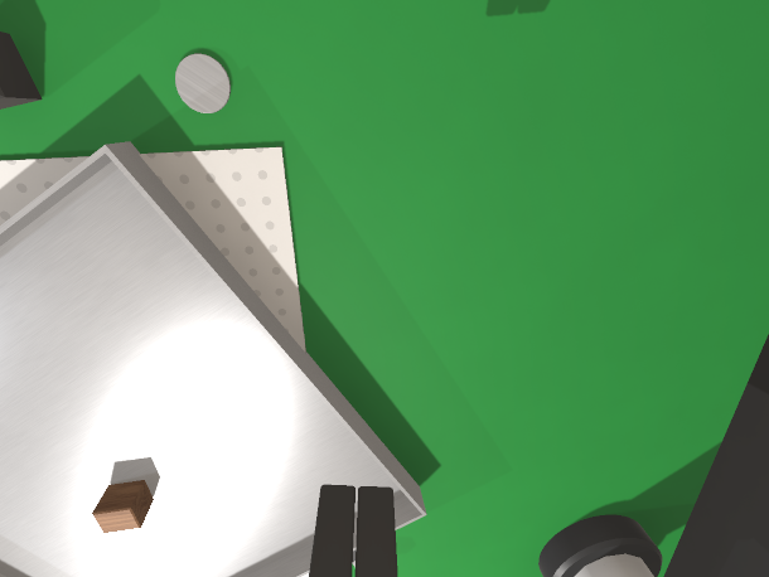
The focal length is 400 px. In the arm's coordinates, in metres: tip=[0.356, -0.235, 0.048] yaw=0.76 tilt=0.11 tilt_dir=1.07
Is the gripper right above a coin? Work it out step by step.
Coin: pixel (202, 83)
Where the gripper would land: (341, 313)
Offset right in the picture ≈ -0.060 m
Offset up in the picture ≈ 0.108 m
Picture right, in the arm's axes = (cos(yaw), sin(yaw)) = (cos(0.76), sin(0.76)) = (0.725, 0.689)
Picture up, in the arm's axes = (-sin(yaw), cos(yaw)) = (-0.689, 0.725)
Move = offset right × picture right + offset up × picture up = -0.060 × (0.725, 0.689) + 0.108 × (-0.689, 0.725) = (-0.118, 0.037) m
New position = tip + move = (0.356, -0.235) + (-0.118, 0.037) = (0.238, -0.198) m
Distance to move = √((-0.118)² + 0.037²) = 0.124 m
Lined up (within 0.02 m)? 0.124 ≥ 0.02, so no
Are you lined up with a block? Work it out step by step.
Block: pixel (124, 507)
Where the gripper would land: (341, 313)
Offset right in the picture ≈ -0.128 m
Offset up in the picture ≈ -0.117 m
Picture right, in the arm's axes = (cos(yaw), sin(yaw)) = (cos(0.76), sin(0.76)) = (0.725, 0.689)
Picture up, in the arm's axes = (-sin(yaw), cos(yaw)) = (-0.689, 0.725)
Move = offset right × picture right + offset up × picture up = -0.128 × (0.725, 0.689) + (-0.117) × (-0.689, 0.725) = (-0.012, -0.173) m
New position = tip + move = (0.356, -0.235) + (-0.012, -0.173) = (0.344, -0.408) m
Distance to move = √((-0.012)² + (-0.173)²) = 0.173 m
Lined up (within 0.02 m)? 0.173 ≥ 0.02, so no
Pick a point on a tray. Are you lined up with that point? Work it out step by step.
Tray: pixel (88, 405)
Where the gripper would land: (341, 313)
Offset right in the picture ≈ -0.144 m
Offset up in the picture ≈ -0.057 m
Picture right, in the arm's axes = (cos(yaw), sin(yaw)) = (cos(0.76), sin(0.76)) = (0.725, 0.689)
Picture up, in the arm's axes = (-sin(yaw), cos(yaw)) = (-0.689, 0.725)
Move = offset right × picture right + offset up × picture up = -0.144 × (0.725, 0.689) + (-0.057) × (-0.689, 0.725) = (-0.065, -0.141) m
New position = tip + move = (0.356, -0.235) + (-0.065, -0.141) = (0.291, -0.376) m
Distance to move = √((-0.065)² + (-0.141)²) = 0.155 m
Lined up (within 0.02 m)? 0.155 ≥ 0.02, so no
